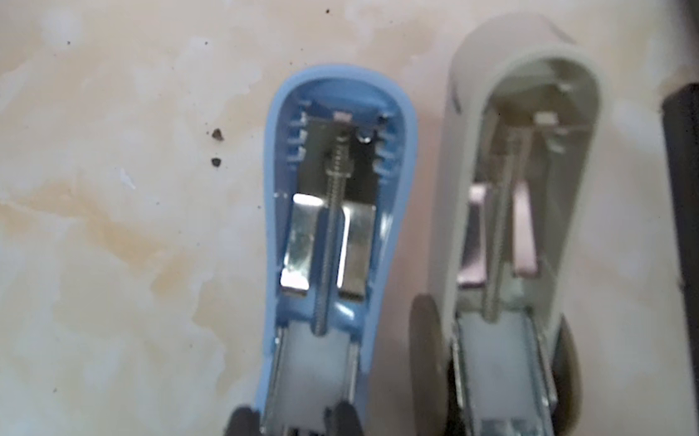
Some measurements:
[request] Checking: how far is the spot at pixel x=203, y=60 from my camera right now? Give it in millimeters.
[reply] 162 mm
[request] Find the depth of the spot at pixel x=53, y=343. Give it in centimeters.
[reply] 13.2 cm
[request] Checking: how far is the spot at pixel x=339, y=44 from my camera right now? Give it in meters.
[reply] 0.167 m
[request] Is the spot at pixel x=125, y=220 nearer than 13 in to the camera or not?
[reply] yes
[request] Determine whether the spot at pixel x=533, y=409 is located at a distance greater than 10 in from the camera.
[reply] no
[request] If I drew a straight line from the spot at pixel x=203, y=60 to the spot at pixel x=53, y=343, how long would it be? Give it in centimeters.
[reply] 8.3 cm
